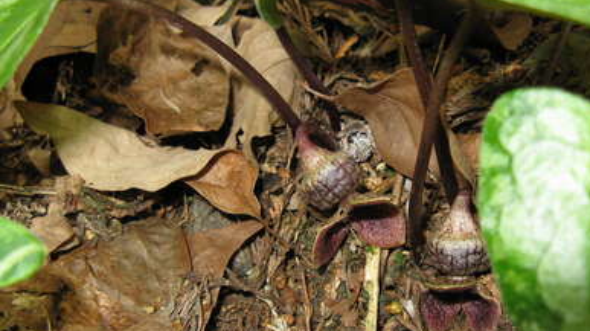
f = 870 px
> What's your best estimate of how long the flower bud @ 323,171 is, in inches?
0.8 in
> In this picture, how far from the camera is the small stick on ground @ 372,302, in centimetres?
20.9 cm
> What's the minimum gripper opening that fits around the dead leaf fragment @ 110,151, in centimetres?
1.6 cm
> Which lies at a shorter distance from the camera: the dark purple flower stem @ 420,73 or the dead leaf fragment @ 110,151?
The dark purple flower stem
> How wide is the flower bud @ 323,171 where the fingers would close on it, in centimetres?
1.3 cm
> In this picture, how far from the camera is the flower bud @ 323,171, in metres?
0.211 m
